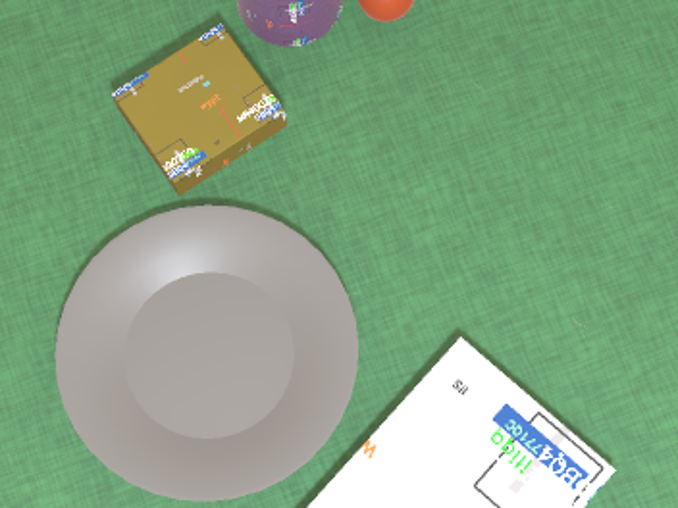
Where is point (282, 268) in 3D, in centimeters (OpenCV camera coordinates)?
(-3.7, 0.9, 97.4)

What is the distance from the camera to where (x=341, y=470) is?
0.928 m

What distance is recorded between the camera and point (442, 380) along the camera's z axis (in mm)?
942

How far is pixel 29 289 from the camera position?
98.6 cm

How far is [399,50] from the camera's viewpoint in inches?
40.38

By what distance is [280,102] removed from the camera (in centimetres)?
101.7

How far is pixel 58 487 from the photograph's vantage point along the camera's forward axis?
950 millimetres

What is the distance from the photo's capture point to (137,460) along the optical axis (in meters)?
0.939

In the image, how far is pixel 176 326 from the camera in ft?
3.191

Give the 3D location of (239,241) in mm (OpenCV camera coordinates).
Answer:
(-64, -8, 979)

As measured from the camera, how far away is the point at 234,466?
93.9 centimetres

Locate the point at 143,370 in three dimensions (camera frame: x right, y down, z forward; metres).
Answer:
(-0.126, 0.075, 0.965)

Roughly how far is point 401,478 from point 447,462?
0.030 meters
